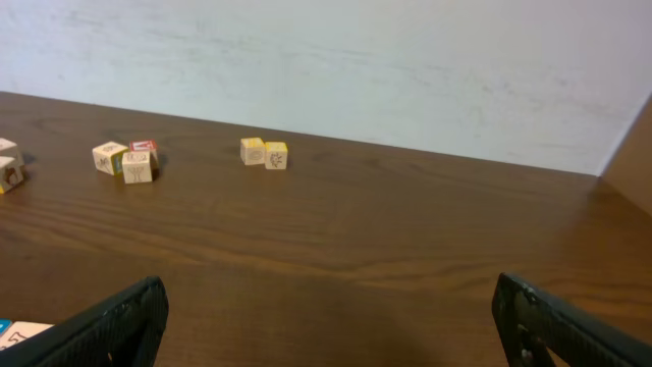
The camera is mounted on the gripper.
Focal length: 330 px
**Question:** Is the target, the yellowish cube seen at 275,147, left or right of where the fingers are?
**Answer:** Left.

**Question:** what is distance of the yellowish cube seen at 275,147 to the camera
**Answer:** ~46.9 cm.

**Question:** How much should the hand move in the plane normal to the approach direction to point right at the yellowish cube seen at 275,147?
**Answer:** Left 7.0 cm; down 7.9 cm.

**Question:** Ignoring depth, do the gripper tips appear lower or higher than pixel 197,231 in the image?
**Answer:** Lower.

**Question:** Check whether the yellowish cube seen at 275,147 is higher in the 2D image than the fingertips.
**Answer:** Yes.

